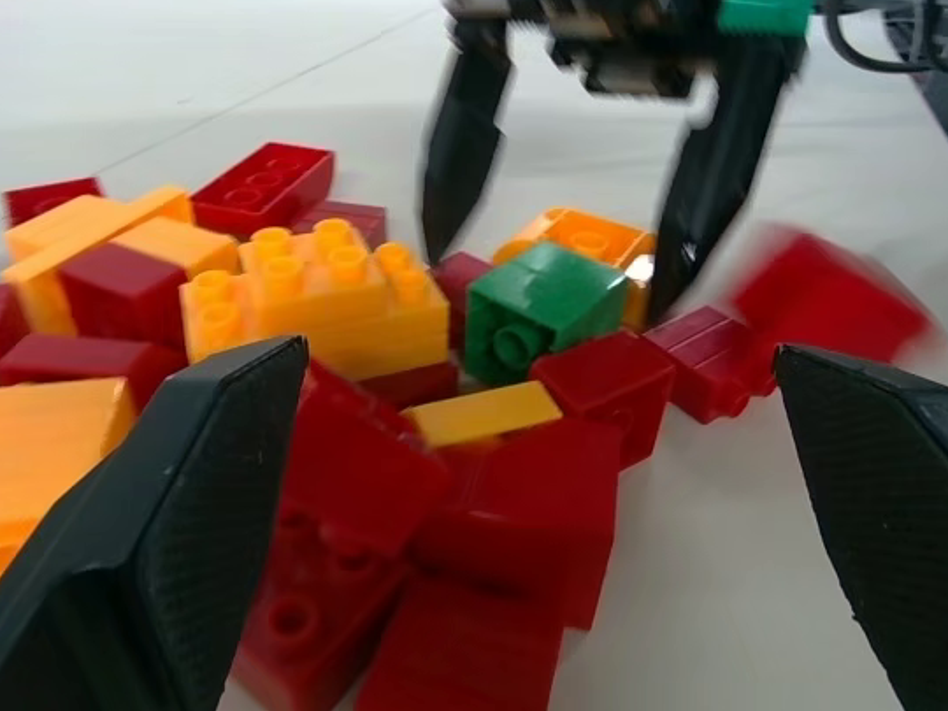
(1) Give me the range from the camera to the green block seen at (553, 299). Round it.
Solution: approx. 17 centimeters
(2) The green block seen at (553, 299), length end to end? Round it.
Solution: approx. 4 centimeters
